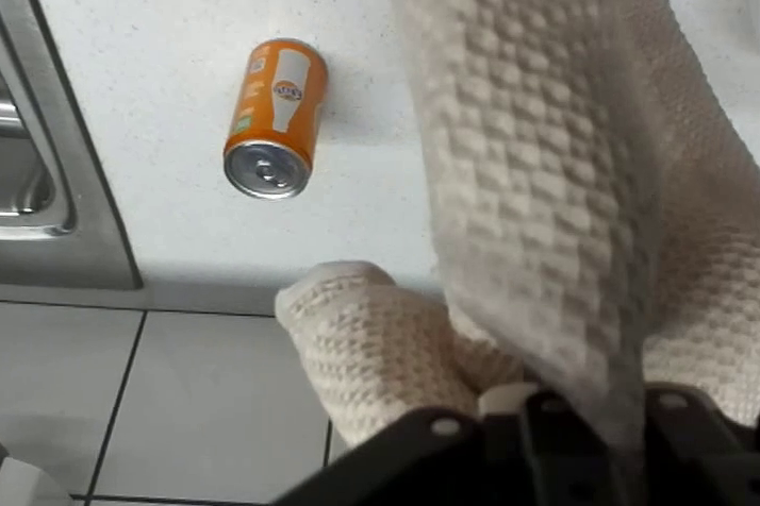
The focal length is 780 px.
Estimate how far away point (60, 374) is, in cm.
77.7
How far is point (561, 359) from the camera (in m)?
0.127
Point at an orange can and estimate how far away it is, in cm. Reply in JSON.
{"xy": [273, 135], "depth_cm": 48.7}
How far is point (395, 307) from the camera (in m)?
0.169
